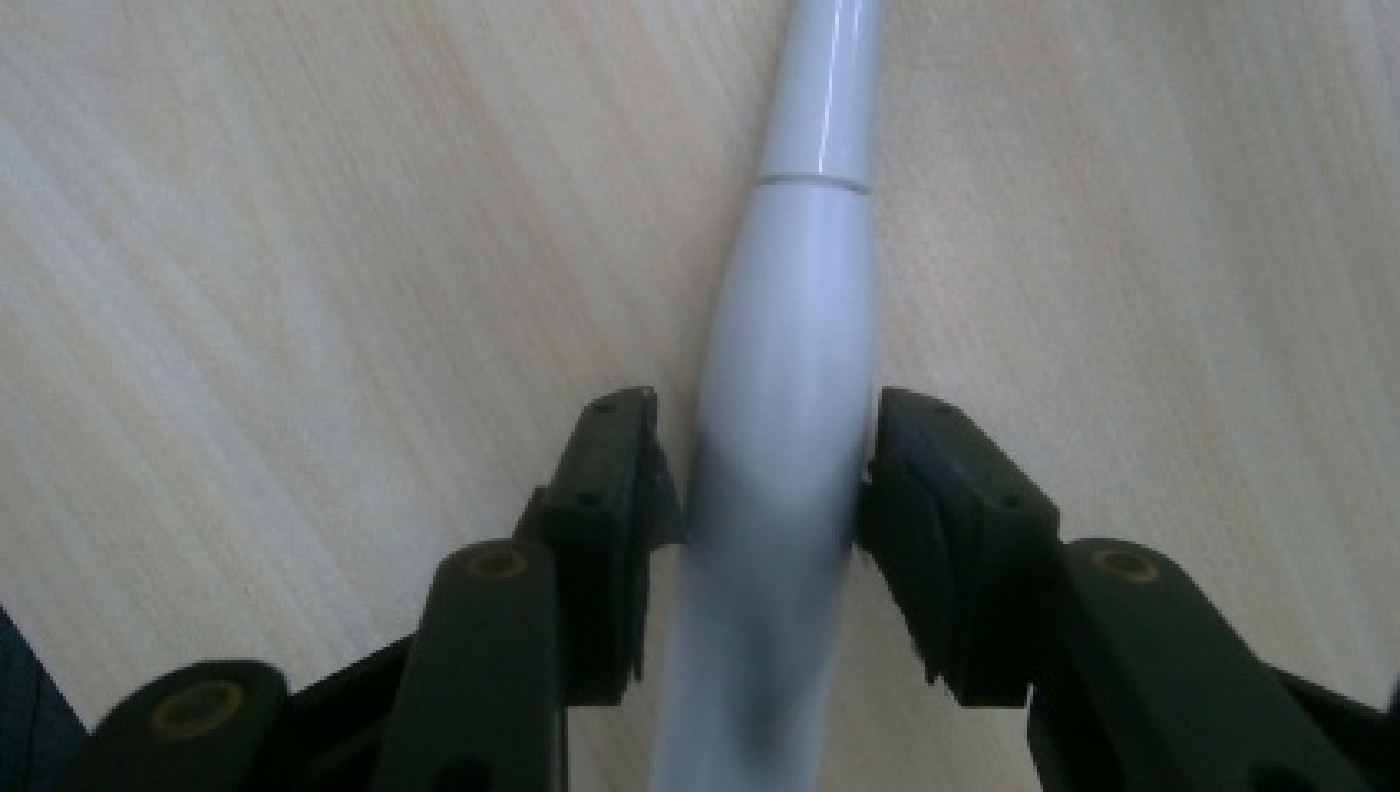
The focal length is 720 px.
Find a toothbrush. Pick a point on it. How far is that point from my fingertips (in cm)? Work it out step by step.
Where the fingertips would meet: pixel (755, 437), depth ≈ 11.2 cm
Toothbrush: pixel (784, 384), depth ≈ 8.6 cm
Forward = object depth − fingertip depth = 8.6 − 11.2 = -2.6 cm
Right of the fingertips ≈ 0.1 cm
Down from the fingertips ≈ -0.8 cm
Straight-line distance = √(forward² + right² + down²) = √((-2.6)² + 0.1² + (-0.8)²) = 2.7 cm
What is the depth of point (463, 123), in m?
0.11
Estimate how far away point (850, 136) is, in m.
0.10
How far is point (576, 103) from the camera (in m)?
0.11
